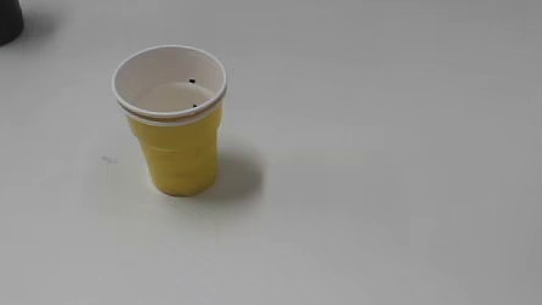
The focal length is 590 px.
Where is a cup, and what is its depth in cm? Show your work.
Pixel: (169, 89)
Endpoints: (169, 46), (169, 193)
Size in pixels = 193 - 46 = 147 px
Physical size ≈ 9.7 cm
Distance = focal length × physical size / size in pixels = 590 × 9.7 / 147 = 38.9 cm
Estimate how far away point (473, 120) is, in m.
0.478
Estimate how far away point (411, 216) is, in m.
0.416
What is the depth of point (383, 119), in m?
0.476
